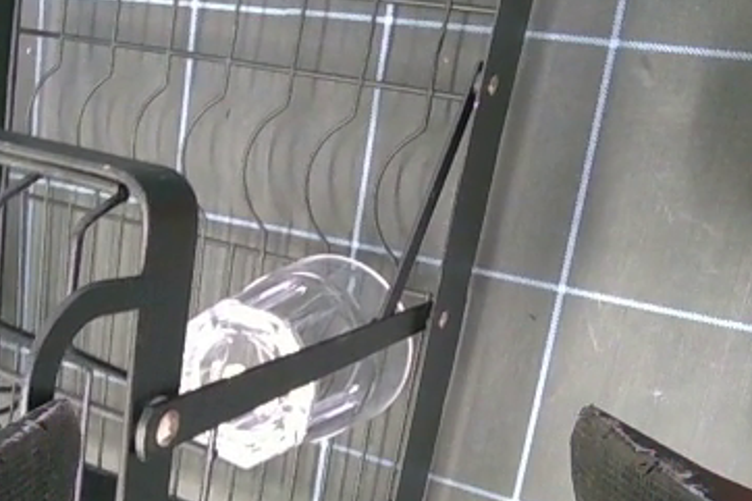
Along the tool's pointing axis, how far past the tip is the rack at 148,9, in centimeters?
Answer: 32.6 cm
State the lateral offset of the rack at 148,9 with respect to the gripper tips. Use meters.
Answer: 0.101 m left
